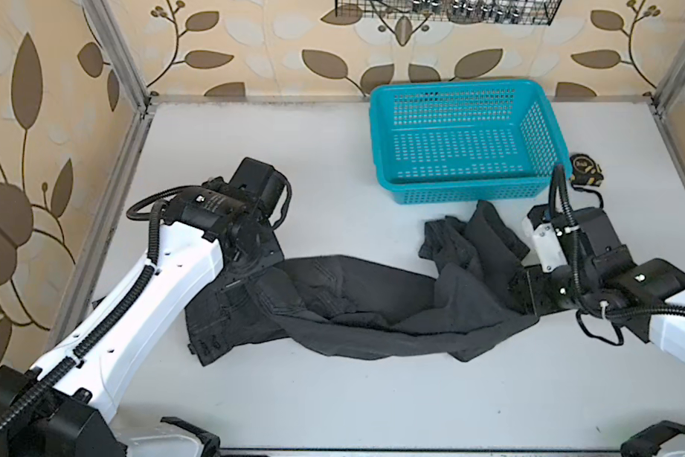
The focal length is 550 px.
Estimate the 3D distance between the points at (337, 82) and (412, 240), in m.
0.418
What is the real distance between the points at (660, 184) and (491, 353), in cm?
53.6
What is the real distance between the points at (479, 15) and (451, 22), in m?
0.211
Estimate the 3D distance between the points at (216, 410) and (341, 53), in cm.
71.7
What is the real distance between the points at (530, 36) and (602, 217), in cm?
58.5
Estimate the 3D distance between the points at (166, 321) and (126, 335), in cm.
4.8
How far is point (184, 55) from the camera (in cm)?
118.0
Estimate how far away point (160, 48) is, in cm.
115.7
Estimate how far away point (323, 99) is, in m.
1.246
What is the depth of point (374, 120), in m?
1.057
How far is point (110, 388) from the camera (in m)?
0.428
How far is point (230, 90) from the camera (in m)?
1.236
